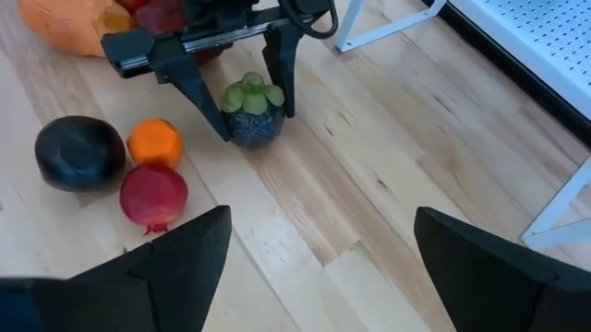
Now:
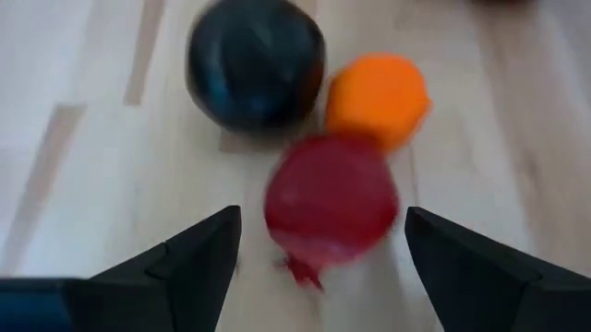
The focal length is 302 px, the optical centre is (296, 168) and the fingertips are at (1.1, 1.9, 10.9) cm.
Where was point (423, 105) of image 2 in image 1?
[176, 136]
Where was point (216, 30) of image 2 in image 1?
[56, 142]
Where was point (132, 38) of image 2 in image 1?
out of view
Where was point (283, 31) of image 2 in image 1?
[90, 134]
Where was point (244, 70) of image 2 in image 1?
[78, 157]
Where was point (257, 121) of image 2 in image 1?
[98, 178]
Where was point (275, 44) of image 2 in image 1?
[88, 141]
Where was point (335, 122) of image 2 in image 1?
[139, 160]
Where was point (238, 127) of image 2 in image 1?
[88, 187]
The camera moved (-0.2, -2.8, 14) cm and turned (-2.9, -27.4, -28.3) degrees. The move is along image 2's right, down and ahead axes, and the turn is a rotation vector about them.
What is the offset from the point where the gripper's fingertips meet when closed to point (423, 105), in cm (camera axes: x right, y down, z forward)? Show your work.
In image 1: (176, 136)
Lens distortion: small
Corrected for the turn = (176, 136) rotated by (2.9, 27.4, 28.3) degrees = (352, 106)
Disparity in x = 352 - 423 = -71 px
Pixels from centre = 352 - 296 = 56 px
Depth = (focal length · move right - pixels from centre · move ahead) / disparity = (302 · (-0.2) - 56 · 14) / (-71) = (-60.4 - 784) / (-71) = -844.4 / (-71) = 11.9 cm
Right of the camera = (x - centre x) · depth / focal length = (423 - 296) · 11.9 / 302 = 5.0 cm
Down from the camera = (y - centre y) · depth / focal length = (105 - 168) · 11.9 / 302 = -2.5 cm
From the fingertips = (right, down, depth) - fingertips = (5.0, -2.5, 11.9) - (1.1, 1.9, 10.9) = (3.9, -4.4, 1.0) cm
Between the fingers? no
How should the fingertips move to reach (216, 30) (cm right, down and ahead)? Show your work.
In image 1: (56, 142)
Lens distortion: too large to triangulate
Depth ≈ 10.2 cm
Right of the camera = (x - centre x) · depth / focal length = (216 - 296) · 10.2 / 302 = -2.7 cm
Down from the camera = (y - centre y) · depth / focal length = (30 - 168) · 10.2 / 302 = -4.7 cm
From the fingertips = (right, down, depth) - fingertips = (-2.7, -4.7, 10.2) - (1.1, 1.9, 10.9) = (-3.8, -6.6, -0.7) cm
Between the fingers? no
